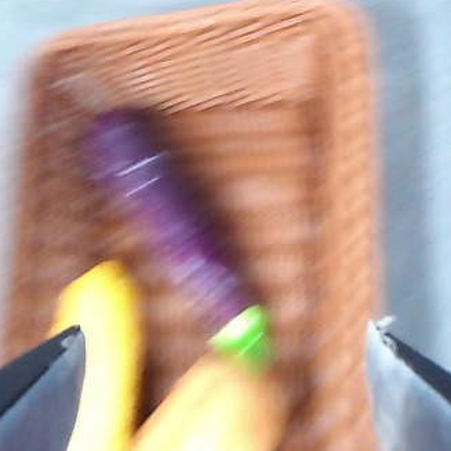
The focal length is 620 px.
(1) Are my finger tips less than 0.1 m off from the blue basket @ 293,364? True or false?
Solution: I can't spot any blue basket.
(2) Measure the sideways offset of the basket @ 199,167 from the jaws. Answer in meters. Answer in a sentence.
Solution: The side offset from the fingertips to the basket @ 199,167 works out to 0.022 m to the left.
